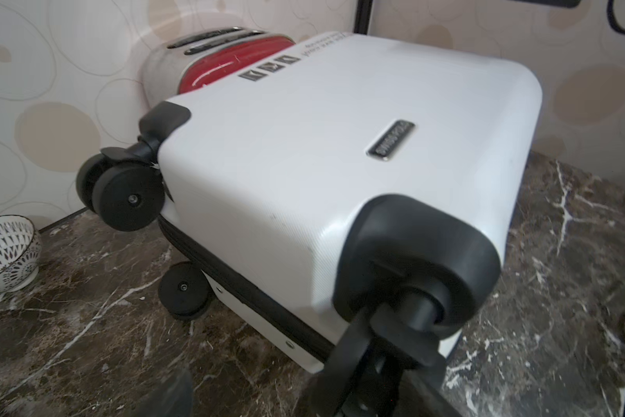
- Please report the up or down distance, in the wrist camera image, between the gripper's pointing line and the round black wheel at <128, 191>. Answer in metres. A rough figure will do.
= up: 0.02
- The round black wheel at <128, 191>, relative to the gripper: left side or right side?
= left
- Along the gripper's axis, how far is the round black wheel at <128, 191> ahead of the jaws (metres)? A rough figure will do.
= 0.15
